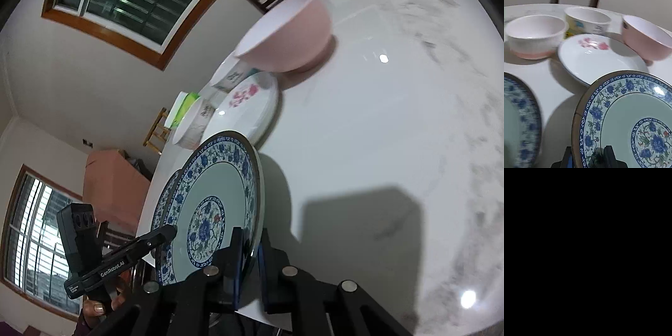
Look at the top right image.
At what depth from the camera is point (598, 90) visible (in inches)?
5.93

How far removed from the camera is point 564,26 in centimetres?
25.4

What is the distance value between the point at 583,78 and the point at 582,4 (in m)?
1.06

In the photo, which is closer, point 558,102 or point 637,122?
point 637,122

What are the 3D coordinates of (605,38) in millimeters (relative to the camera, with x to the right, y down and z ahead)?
(40, -106, 317)

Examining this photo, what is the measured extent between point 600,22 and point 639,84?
241 millimetres

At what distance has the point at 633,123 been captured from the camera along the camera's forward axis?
0.497 ft

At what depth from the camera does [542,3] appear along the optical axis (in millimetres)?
981

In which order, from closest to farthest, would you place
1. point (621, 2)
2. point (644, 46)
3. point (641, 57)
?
point (644, 46)
point (641, 57)
point (621, 2)

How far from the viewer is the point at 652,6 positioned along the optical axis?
3.795 ft

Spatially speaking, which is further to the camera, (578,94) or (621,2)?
(621,2)

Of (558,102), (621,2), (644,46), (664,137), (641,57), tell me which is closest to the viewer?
(664,137)

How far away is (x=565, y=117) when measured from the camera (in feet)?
0.61

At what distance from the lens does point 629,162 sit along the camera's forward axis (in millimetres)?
123

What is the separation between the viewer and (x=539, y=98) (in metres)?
0.20

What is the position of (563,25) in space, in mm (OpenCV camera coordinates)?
(-46, -116, 257)

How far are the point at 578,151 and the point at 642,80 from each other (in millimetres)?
125

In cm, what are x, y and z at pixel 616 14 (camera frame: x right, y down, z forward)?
(12.7, -32.8, 59.4)

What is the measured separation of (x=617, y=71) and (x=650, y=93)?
0.179 feet

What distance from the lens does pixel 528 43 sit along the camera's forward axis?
7.85 inches

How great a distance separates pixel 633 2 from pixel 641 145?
133.9cm

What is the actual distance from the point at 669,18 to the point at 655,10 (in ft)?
0.81
